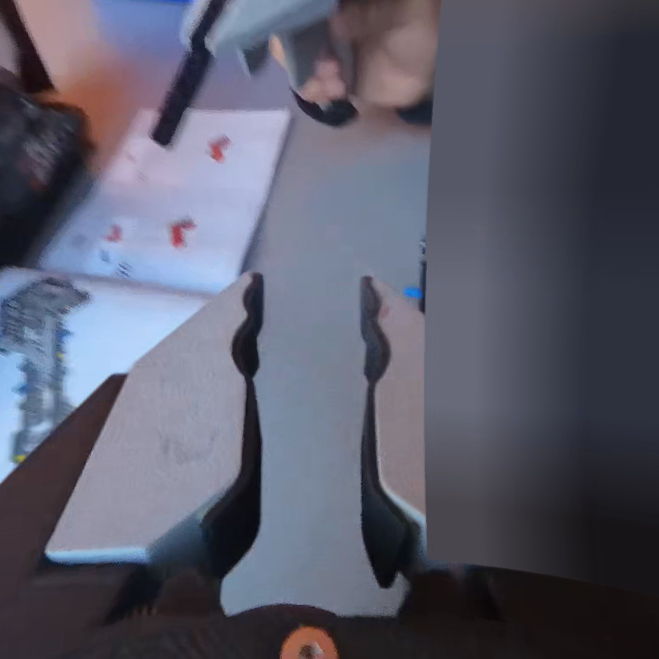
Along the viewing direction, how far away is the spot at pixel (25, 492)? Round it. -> 7 cm
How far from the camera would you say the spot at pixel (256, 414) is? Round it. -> 9 cm
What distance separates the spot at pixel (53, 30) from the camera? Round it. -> 50 cm
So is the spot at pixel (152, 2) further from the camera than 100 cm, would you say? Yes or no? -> No
